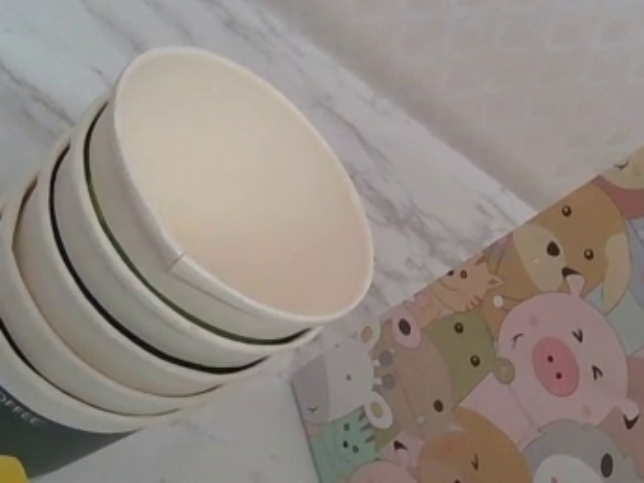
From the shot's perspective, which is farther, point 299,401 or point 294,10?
point 294,10

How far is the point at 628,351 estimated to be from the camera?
0.288 m

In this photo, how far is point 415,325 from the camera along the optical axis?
14.31 inches

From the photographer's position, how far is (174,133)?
22.8 cm

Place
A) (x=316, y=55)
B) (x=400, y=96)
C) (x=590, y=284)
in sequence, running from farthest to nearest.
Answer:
(x=400, y=96) > (x=316, y=55) > (x=590, y=284)

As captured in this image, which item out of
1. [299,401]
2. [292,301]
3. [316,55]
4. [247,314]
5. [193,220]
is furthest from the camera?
[316,55]

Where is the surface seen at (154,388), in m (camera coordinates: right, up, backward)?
(-0.046, -0.041, -0.204)

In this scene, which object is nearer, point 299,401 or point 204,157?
point 204,157

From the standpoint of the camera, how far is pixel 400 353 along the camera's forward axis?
36.9 cm

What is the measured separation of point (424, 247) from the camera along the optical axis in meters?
0.614

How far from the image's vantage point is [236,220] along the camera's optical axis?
252 mm

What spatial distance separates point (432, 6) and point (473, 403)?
43.2cm

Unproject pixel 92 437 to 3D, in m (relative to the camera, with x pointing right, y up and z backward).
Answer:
(-0.072, -0.062, -0.234)

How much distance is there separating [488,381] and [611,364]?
2.39 inches

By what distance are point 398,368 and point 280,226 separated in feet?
0.498

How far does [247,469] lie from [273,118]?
0.208m

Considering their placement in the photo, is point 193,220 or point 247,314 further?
point 193,220

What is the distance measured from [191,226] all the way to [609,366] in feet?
0.582

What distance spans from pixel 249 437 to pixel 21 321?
0.206 metres

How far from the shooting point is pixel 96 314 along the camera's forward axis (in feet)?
0.609

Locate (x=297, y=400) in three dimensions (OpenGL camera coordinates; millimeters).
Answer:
(-13, -91, -421)

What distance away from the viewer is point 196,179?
24.7 centimetres

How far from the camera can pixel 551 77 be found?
720 mm
